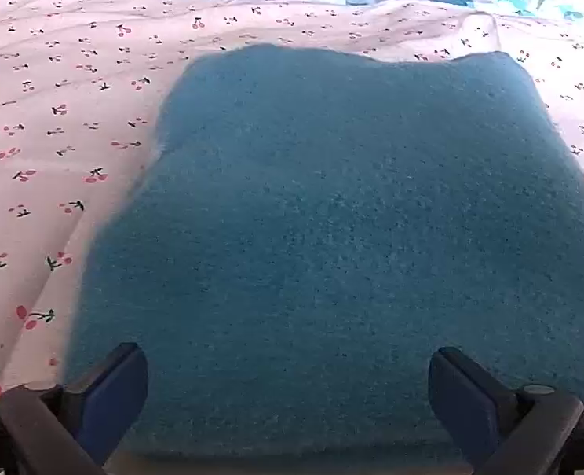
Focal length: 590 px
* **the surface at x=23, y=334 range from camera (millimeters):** 223
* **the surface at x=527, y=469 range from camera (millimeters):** 71
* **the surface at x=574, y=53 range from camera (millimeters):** 483
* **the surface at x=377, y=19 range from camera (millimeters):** 578
